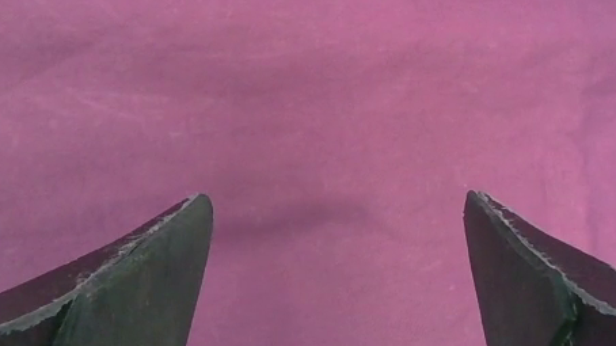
1. aligned with the cloth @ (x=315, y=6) within 2.7 cm? (Y/N)
Y
2. How much approach distance remains between the fingertips and the cloth, in cm? Roughly is fine. Leave out the unit.
10
